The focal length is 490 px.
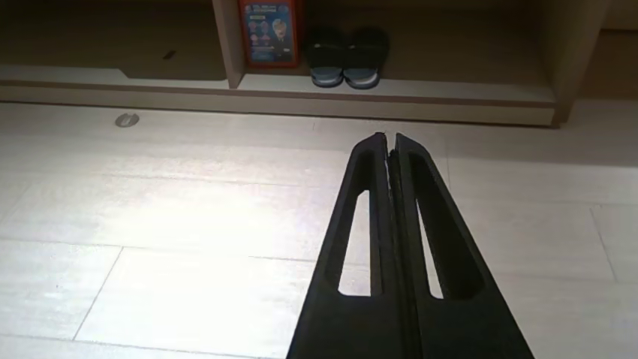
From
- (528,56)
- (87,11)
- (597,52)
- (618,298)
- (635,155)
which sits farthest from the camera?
(87,11)

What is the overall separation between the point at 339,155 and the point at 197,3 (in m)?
0.791

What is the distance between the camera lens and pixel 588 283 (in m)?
0.849

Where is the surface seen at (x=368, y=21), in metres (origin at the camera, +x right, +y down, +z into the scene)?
(0.150, -0.475, 1.443)

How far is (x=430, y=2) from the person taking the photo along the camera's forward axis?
4.862 ft

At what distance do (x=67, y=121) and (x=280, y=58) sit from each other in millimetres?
568

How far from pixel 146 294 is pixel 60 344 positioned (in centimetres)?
15.0

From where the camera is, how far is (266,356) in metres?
0.787

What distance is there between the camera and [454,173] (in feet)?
3.493

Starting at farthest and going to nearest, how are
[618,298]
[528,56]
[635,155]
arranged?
[528,56] → [635,155] → [618,298]

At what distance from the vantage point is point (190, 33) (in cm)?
141.9

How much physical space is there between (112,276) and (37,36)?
3.018ft

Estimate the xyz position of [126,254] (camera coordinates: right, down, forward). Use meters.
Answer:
(-0.365, 0.143, 0.950)

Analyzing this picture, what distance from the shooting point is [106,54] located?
136.3 centimetres

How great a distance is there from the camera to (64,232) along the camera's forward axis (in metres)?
1.000

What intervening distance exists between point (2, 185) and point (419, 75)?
1003 mm

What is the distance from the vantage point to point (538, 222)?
0.958 meters

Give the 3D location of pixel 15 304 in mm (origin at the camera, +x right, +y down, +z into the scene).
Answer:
(-533, 220, 884)

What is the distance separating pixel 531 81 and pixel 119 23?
1193 mm

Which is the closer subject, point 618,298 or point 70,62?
point 618,298

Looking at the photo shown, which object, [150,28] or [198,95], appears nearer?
[198,95]

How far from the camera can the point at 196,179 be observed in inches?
43.04
